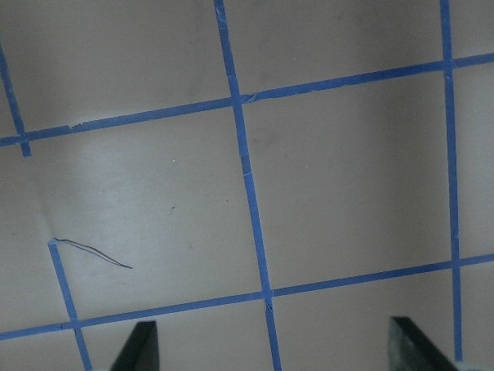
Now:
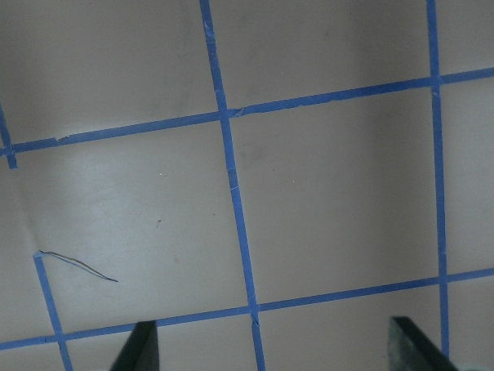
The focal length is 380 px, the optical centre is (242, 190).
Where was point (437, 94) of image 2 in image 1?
[450, 78]
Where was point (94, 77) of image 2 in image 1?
[107, 64]
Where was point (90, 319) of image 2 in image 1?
[104, 306]
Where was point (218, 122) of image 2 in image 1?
[231, 108]
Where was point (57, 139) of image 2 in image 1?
[70, 126]
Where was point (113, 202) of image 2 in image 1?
[126, 189]
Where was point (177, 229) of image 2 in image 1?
[190, 215]
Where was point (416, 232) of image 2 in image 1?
[429, 217]
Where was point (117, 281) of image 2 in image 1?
[132, 268]
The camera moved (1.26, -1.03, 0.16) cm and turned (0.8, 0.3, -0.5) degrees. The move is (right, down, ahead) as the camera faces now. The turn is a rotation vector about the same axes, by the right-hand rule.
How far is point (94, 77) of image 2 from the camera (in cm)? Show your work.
In image 1: (107, 64)
Lens distortion: small
Corrected for the turn = (107, 64) rotated by (-0.8, -0.3, 0.5) degrees = (106, 68)
Parallax in x = 106 - 94 = 12 px
Pixels from centre = 106 - 242 = -136 px
Depth = (focal length × move right - pixels from centre × move ahead) / parallax = (380 × 1.26 - (-136) × 0.16) / 12 = (478.8 - (-21.76)) / 12 = 500.56 / 12 = 41.7 cm
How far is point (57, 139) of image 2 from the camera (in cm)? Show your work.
In image 1: (70, 126)
Lens distortion: small
Corrected for the turn = (70, 126) rotated by (-0.8, -0.3, 0.5) degrees = (69, 130)
Parallax in x = 69 - 57 = 12 px
Pixels from centre = 69 - 242 = -173 px
Depth = (focal length × move right - pixels from centre × move ahead) / parallax = (380 × 1.26 - (-173) × 0.16) / 12 = (478.8 - (-27.68)) / 12 = 506.48 / 12 = 42.2 cm
